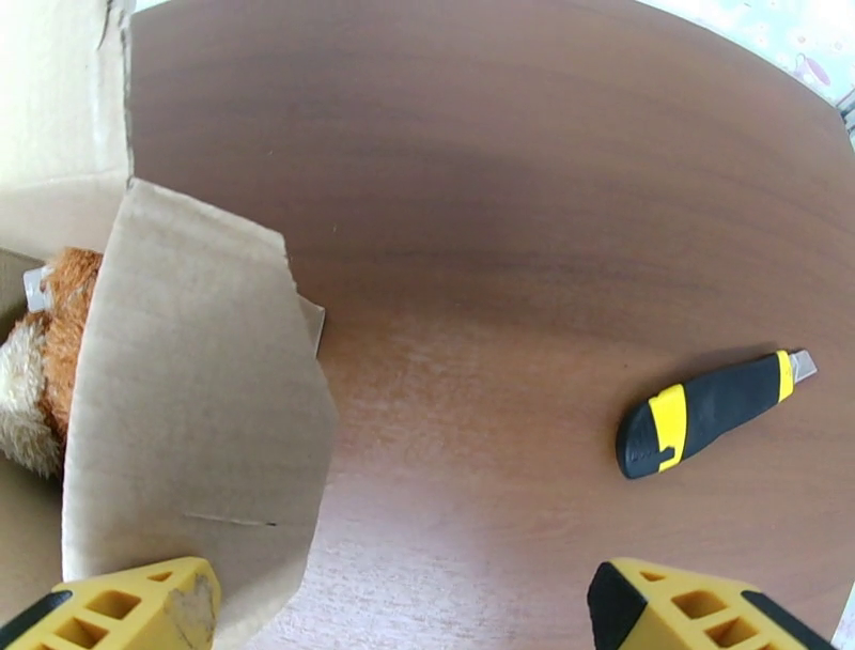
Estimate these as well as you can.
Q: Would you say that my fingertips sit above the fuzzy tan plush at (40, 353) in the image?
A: no
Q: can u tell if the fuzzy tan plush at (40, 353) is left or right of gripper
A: left
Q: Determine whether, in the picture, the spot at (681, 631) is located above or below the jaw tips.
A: below
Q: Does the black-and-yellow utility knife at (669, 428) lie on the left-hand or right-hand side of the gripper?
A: right
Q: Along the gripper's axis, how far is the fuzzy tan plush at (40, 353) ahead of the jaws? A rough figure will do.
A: approx. 3 inches
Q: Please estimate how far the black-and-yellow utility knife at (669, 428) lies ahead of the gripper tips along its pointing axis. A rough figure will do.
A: approx. 4 inches
